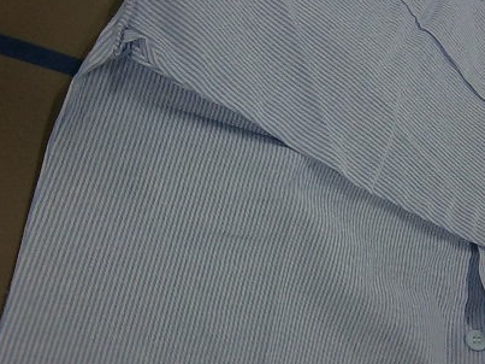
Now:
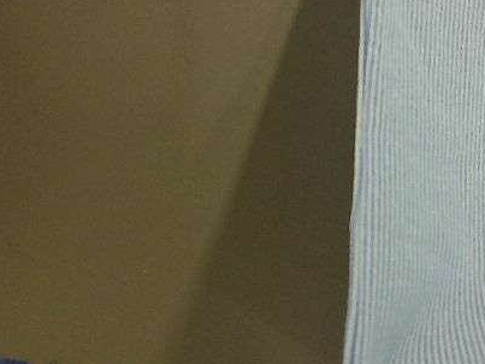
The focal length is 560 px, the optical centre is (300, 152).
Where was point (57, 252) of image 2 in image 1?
out of view
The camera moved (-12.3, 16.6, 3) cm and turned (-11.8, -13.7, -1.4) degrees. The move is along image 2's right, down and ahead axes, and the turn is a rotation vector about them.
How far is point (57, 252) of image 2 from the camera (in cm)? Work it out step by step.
Same point in image 1: out of view, so can't triangulate
Depth by eye ≈ 22.9 cm
